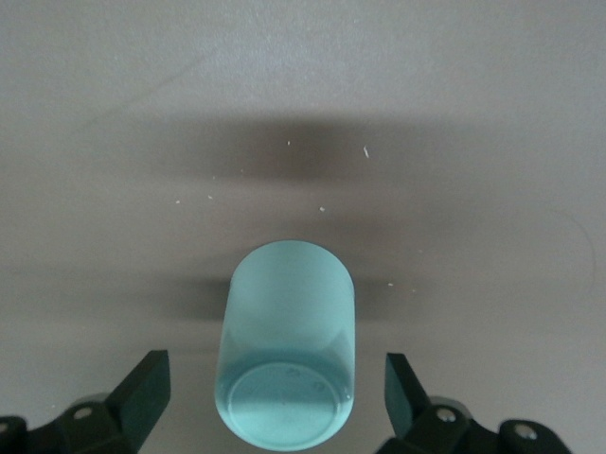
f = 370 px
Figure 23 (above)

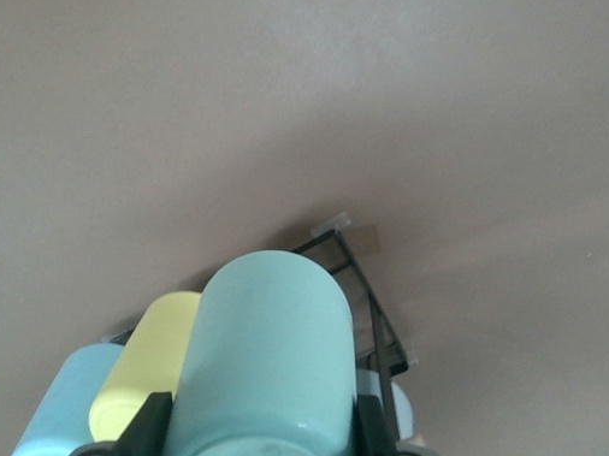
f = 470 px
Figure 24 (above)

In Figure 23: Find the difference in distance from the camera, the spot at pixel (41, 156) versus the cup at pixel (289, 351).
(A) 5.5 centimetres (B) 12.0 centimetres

A

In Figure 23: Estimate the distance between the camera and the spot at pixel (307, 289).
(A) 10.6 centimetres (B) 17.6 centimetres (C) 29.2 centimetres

B

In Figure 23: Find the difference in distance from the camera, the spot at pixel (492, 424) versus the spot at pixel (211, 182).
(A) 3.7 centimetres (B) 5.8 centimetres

B

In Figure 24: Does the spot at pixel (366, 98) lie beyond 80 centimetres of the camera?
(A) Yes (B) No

B

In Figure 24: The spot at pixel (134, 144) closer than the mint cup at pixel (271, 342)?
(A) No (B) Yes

A

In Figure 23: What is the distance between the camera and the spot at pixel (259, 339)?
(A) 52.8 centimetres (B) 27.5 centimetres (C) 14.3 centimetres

C

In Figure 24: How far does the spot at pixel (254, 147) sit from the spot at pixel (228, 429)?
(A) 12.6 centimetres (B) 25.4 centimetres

B

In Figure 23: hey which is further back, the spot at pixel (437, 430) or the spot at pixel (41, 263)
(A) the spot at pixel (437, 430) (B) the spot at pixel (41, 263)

B

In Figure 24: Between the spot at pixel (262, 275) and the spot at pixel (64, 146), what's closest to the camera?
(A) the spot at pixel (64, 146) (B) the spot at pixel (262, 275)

B

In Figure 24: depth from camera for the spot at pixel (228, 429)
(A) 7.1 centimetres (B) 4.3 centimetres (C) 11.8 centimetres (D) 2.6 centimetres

C

